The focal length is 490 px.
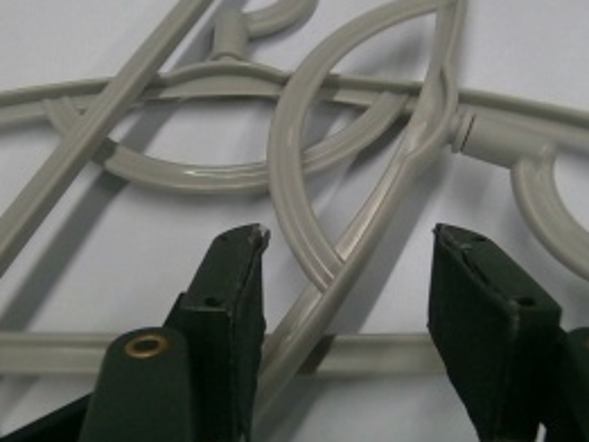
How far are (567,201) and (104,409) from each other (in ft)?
0.480

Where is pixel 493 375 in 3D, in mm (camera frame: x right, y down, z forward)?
(31, 24, 75)

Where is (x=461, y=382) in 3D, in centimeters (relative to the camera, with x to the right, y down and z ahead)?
(3.0, 2.9, 8.6)

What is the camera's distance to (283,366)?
0.369ft

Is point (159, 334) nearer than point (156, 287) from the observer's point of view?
Yes

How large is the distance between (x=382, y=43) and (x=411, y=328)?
4.36 inches

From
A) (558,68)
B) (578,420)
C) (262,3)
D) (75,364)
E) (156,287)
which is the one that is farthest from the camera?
(262,3)

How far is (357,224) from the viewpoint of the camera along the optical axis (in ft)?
0.428

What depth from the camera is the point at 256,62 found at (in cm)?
18.5

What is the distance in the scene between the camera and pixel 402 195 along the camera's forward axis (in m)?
0.137

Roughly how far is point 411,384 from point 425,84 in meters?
0.091

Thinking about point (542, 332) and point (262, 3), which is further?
point (262, 3)

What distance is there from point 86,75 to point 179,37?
37 millimetres

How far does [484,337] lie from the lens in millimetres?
77

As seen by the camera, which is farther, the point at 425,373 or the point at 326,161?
the point at 326,161

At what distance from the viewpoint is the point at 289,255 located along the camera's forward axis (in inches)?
5.79

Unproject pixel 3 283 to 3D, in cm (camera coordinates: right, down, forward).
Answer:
(-8.7, 1.9, 14.5)

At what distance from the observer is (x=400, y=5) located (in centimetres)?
17.2

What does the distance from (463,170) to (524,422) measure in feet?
0.327

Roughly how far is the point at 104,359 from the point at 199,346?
1.4cm

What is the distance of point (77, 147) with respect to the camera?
0.153 m

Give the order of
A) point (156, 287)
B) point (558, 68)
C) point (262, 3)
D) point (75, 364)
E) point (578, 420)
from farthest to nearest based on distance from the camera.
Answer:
point (262, 3)
point (558, 68)
point (156, 287)
point (75, 364)
point (578, 420)

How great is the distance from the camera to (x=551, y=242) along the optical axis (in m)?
0.125
